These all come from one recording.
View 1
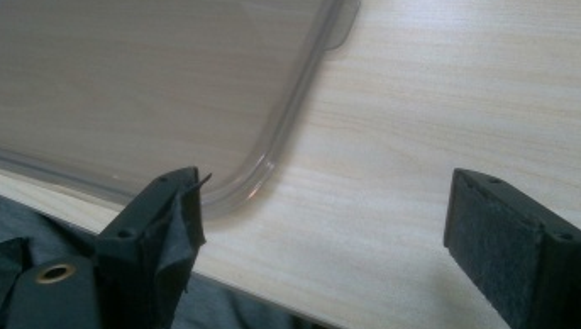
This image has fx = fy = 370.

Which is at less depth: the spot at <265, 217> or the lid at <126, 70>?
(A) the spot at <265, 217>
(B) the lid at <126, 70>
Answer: A
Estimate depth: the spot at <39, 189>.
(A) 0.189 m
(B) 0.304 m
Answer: A
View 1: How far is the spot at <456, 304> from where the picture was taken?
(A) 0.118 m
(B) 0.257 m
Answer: A
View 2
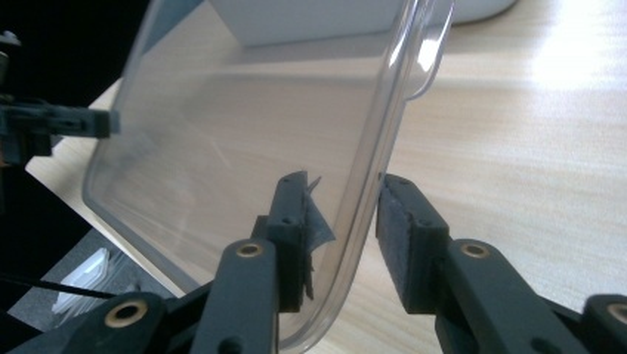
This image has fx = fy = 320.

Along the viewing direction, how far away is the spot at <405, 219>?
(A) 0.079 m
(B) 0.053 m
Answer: A
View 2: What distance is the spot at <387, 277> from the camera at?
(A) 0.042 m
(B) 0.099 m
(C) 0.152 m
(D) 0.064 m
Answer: C
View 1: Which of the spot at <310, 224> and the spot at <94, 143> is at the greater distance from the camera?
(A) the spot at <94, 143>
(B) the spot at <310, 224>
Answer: A
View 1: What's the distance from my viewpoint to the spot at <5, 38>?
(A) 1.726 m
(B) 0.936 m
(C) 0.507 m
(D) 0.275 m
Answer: D
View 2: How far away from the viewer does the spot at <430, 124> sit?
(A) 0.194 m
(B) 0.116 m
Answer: A
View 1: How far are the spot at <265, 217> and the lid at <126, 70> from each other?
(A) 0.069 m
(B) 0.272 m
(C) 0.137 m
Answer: C
